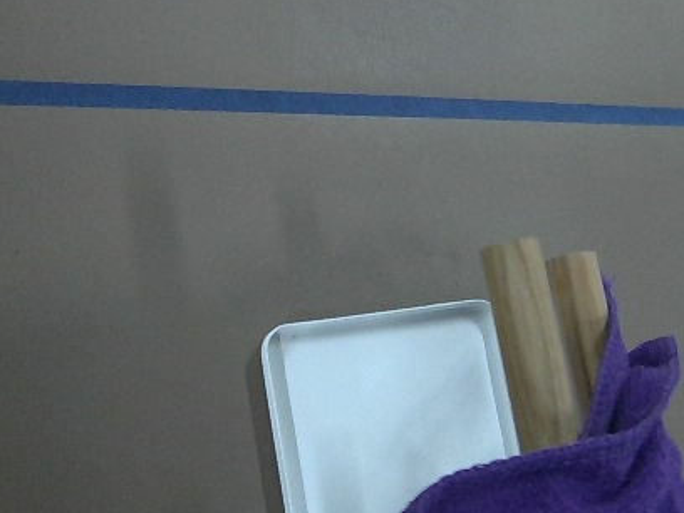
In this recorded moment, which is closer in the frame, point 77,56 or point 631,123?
point 77,56

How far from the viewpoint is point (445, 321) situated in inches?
13.31

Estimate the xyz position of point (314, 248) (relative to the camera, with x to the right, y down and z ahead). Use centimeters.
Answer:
(-1.2, -0.3, 32.5)

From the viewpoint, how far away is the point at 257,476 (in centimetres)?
29.5

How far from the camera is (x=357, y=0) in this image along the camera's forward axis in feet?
1.18

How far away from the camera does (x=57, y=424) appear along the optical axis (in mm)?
275

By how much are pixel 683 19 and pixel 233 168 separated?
267mm

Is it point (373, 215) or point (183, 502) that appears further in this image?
point (373, 215)

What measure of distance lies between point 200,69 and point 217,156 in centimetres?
3.8

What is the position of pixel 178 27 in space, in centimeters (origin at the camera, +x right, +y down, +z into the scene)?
(-6.8, -9.4, 32.7)

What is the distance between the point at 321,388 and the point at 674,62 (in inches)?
10.34

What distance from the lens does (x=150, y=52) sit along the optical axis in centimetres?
32.0

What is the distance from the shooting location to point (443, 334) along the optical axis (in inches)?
13.24

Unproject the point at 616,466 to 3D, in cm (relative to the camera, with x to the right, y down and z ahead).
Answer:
(6.9, 5.3, 19.5)

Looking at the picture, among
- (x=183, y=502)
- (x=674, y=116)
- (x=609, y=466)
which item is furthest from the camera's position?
(x=674, y=116)

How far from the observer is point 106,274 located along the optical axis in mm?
294

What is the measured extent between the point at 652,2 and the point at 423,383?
247 mm

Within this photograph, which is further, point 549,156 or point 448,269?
point 549,156

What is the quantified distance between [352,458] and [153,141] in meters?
0.15

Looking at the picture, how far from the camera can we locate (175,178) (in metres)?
0.31

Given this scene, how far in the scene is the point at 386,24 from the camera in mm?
363

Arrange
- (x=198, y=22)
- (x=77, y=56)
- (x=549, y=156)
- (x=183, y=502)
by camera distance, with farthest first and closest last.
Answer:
(x=549, y=156)
(x=198, y=22)
(x=77, y=56)
(x=183, y=502)

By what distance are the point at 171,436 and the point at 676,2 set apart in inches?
13.67
